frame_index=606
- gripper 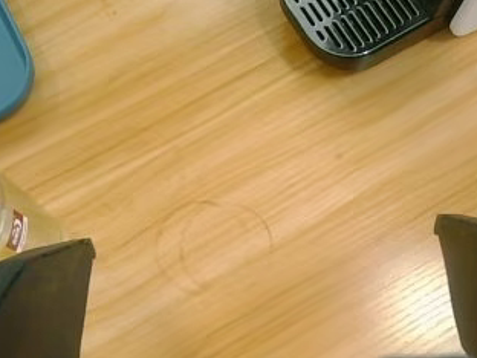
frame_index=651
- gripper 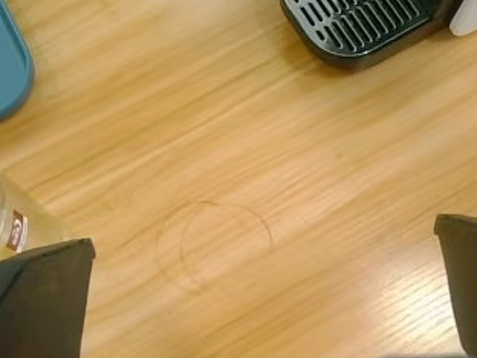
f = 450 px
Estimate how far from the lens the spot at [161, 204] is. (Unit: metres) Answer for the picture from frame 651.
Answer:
0.299 meters
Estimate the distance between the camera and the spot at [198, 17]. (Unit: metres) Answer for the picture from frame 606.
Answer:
0.346 meters
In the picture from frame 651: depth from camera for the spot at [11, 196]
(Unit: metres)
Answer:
0.235 meters
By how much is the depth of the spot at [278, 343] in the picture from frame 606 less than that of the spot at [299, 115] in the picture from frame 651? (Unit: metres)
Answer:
0.054 meters
